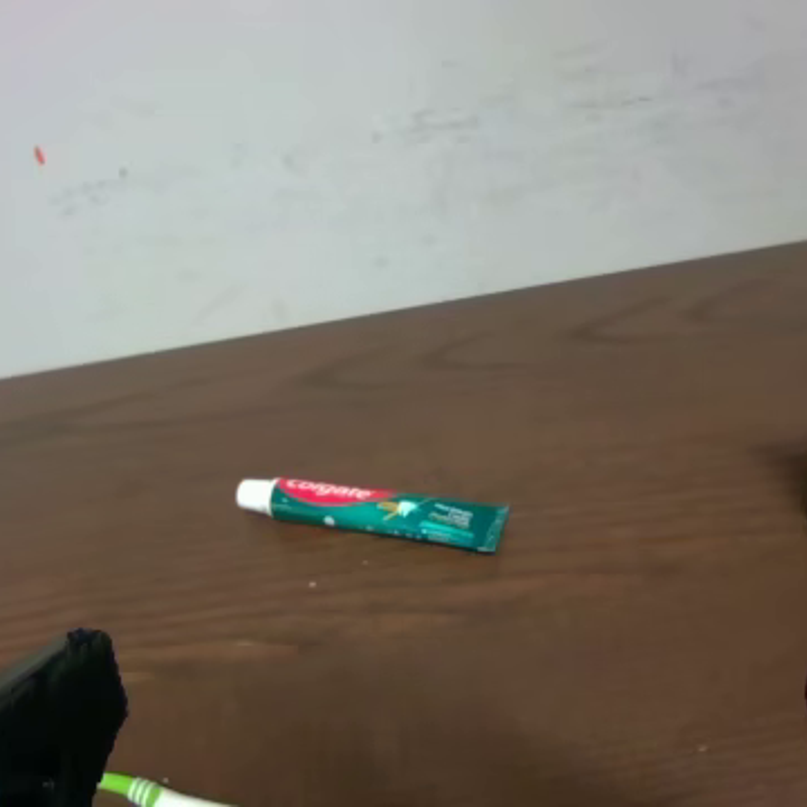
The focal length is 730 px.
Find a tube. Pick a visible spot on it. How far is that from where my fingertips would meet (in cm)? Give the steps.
Where the fingertips would meet: pixel (440, 663), depth ≈ 9.5 cm
Tube: pixel (449, 523), depth ≈ 36.4 cm
Ahead = object depth - fingertip depth = 36.4 - 9.5 = 26.9 cm
Right of the fingertips ≈ 0.2 cm
Down from the fingertips ≈ 2.5 cm
Distance = √(ahead² + right² + down²) = √(26.9² + 0.2² + 2.5²) = 27.0 cm
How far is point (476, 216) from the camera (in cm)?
59.5
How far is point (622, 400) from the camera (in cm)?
46.4
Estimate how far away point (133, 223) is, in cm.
56.3
